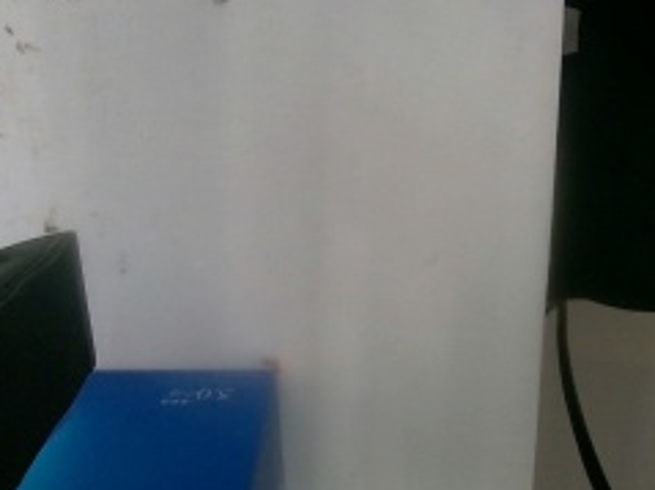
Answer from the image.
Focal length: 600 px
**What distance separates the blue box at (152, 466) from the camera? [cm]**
The blue box at (152, 466) sits about 24.6 cm away.

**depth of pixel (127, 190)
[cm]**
It's about 30.2 cm away.

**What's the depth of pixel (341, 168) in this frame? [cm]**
Around 29.9 cm.

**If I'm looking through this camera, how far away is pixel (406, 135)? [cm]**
That's 29.5 cm.

